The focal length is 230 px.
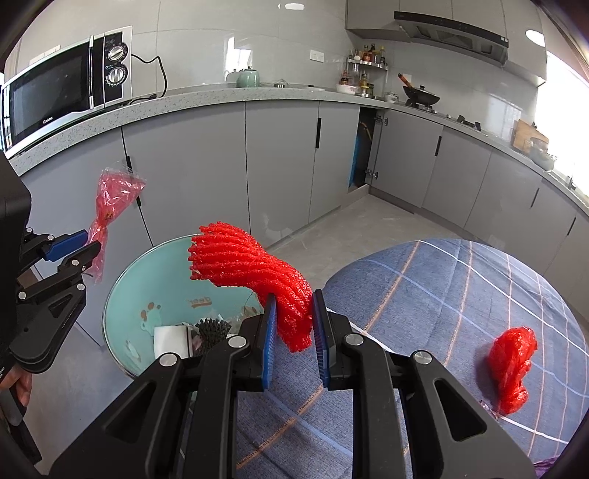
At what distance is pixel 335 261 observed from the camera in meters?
1.18

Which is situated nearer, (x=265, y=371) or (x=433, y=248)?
(x=265, y=371)

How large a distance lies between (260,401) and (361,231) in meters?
1.38

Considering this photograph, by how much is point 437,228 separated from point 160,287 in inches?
70.45

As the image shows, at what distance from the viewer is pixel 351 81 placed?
1.70 metres

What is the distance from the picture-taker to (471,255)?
27.6cm

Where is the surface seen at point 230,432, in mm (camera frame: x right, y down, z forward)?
(-16, 48, 41)

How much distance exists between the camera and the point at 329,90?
1600 millimetres

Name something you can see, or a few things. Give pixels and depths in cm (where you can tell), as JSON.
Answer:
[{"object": "red foam net sleeve", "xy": [247, 264]}, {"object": "bin", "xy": [122, 287], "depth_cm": 23.6}, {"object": "crumpled red plastic wrapper", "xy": [512, 365]}, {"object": "microwave", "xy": [66, 88]}, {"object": "blue plaid cloth", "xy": [423, 302], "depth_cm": 21.4}, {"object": "kettle", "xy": [249, 78], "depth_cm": 103.5}]

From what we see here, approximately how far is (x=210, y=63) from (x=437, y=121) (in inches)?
58.55

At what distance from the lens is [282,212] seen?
1.08m

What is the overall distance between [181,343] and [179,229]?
0.50 meters

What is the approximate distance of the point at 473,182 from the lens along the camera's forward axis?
3.853 ft

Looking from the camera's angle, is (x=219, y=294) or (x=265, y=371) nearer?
(x=265, y=371)

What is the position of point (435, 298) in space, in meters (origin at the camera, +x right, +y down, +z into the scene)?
(0.165, 0.065, 0.218)

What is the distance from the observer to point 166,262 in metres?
0.31

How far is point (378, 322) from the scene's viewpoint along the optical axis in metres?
0.20

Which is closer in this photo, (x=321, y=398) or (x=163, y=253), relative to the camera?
(x=321, y=398)
